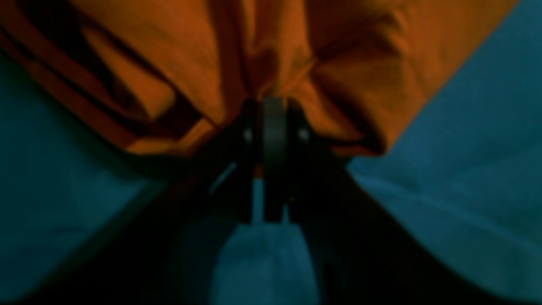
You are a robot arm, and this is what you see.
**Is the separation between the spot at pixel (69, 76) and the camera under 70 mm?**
no

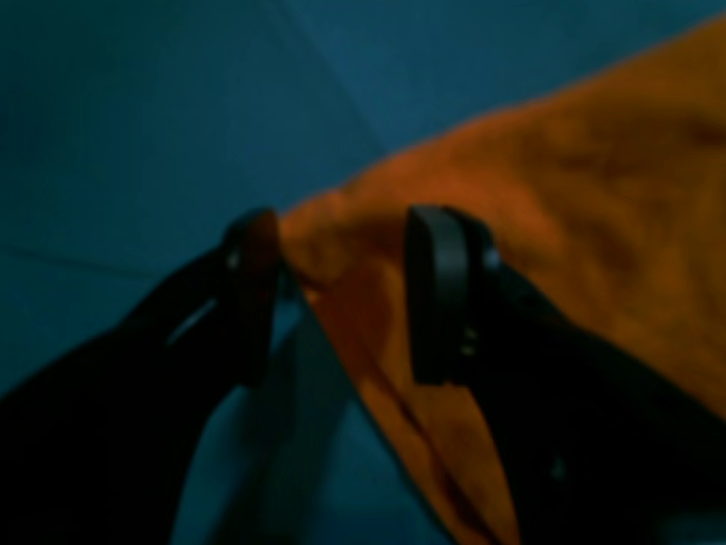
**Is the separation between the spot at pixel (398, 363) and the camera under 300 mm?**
yes

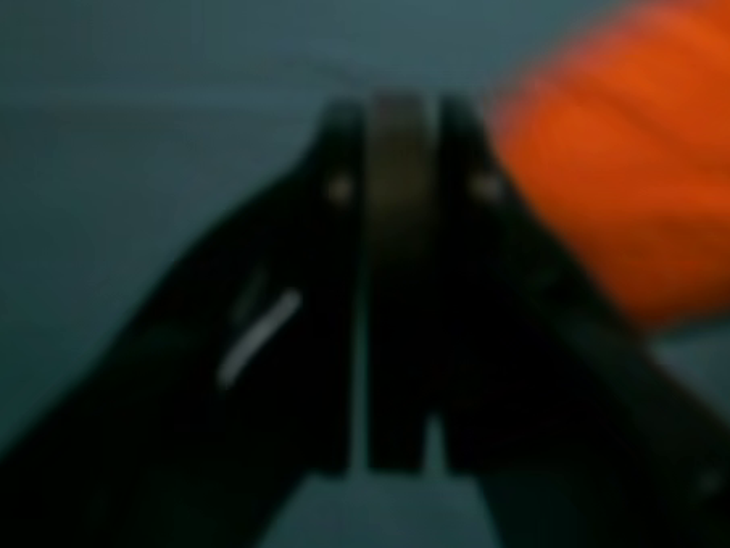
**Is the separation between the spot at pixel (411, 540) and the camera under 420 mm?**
yes

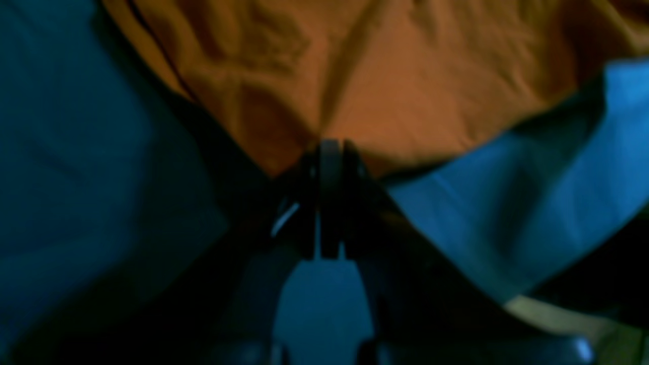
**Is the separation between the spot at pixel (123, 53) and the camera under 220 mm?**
yes

